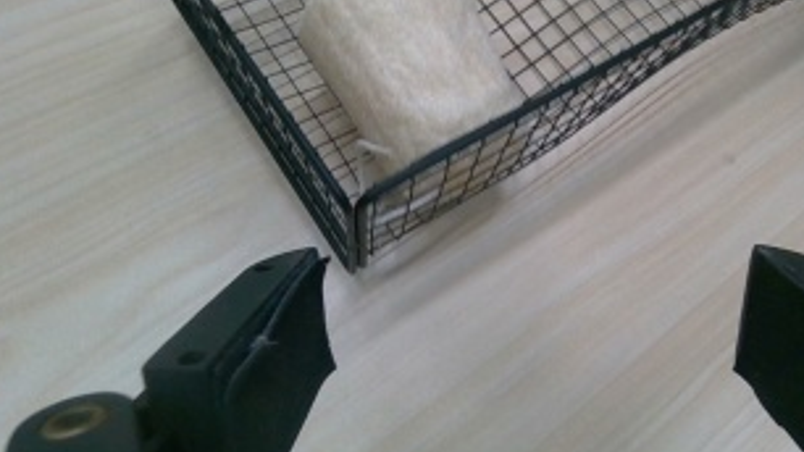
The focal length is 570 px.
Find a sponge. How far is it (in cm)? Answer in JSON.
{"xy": [395, 40], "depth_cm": 19.0}
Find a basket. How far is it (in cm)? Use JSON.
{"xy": [603, 1], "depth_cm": 29.5}
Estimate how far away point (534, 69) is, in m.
0.274
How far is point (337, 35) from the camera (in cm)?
19.4
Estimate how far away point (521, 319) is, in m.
0.233
